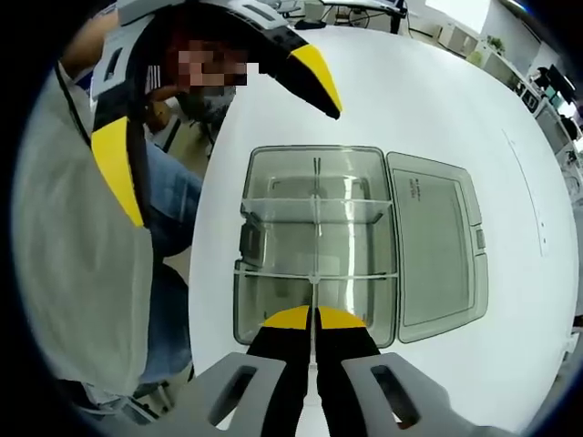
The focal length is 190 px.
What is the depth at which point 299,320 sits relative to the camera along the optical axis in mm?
87

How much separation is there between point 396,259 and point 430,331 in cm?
7.5

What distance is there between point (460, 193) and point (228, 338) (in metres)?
0.29

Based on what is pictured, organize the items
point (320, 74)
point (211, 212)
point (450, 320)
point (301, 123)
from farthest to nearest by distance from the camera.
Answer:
point (301, 123) → point (211, 212) → point (450, 320) → point (320, 74)

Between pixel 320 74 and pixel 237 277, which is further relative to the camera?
pixel 237 277

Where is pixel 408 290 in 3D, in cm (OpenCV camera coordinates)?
(9.0, 6.1, 14.4)

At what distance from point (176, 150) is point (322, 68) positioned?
62.40 inches

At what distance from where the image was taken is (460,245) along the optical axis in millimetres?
153

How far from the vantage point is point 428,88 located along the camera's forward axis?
25.1cm

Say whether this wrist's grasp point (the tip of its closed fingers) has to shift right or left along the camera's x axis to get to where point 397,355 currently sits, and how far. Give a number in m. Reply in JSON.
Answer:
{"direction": "right", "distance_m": 0.023}

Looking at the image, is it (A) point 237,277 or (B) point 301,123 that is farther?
(B) point 301,123

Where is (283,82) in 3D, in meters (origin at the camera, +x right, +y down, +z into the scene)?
(-0.014, -0.085, 0.095)

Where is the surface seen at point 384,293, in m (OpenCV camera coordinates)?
(0.063, 0.058, 0.138)

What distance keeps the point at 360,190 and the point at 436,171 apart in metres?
0.09

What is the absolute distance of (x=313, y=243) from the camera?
17.8cm

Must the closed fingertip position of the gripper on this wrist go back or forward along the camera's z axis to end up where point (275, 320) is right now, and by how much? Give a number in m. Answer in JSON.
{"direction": "back", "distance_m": 0.041}

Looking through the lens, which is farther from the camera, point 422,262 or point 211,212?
point 211,212

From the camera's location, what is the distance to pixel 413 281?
0.479 feet

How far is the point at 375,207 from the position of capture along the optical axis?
142 millimetres

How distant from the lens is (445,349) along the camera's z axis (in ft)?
0.43

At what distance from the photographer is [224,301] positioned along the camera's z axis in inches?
6.51

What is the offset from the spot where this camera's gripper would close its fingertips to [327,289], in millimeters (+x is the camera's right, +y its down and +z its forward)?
(8, 5, 37)

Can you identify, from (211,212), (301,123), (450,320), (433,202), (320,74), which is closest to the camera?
(320,74)

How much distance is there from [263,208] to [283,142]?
0.11 meters

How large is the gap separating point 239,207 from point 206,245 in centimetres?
5.5

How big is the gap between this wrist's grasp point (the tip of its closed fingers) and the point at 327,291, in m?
0.04

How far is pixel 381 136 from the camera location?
0.697 ft
